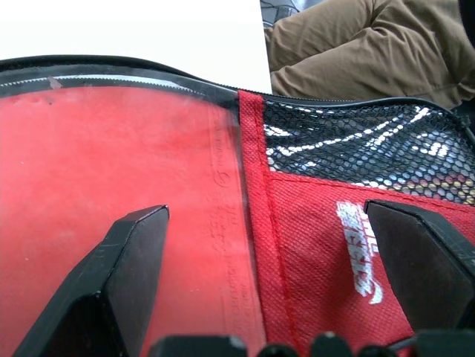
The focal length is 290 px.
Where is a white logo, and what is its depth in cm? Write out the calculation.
Pixel: (360, 238)
Endpoints: (351, 203), (375, 304)
Apparent span = √((375 − 351)² + (304 − 203)²) = 104 px
Real span ≈ 3.7 cm
Distance = focal length × real span ÷ apparent span = 290 × 3.7 ÷ 104 = 10.3 cm
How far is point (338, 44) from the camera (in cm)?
64.9
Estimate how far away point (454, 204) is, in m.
0.128
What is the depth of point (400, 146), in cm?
13.9
